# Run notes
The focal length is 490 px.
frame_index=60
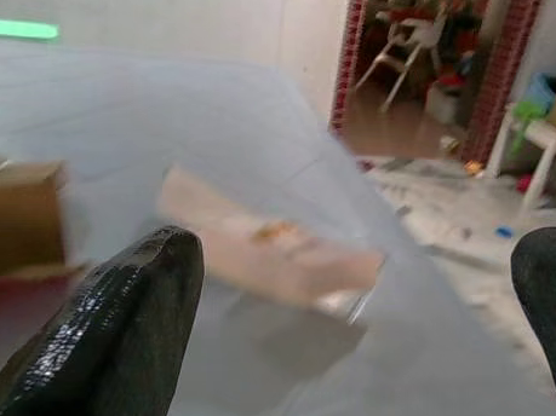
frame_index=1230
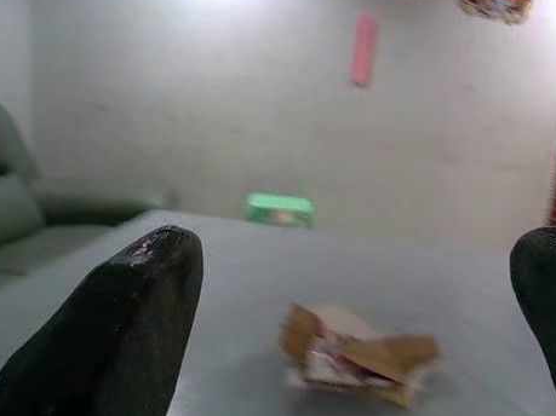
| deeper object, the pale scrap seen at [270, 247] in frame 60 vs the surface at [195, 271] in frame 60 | The pale scrap seen at [270, 247] in frame 60 |
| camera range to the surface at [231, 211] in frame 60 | 310 millimetres |
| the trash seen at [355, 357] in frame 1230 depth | 441 millimetres |
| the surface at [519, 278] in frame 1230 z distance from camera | 97 millimetres |
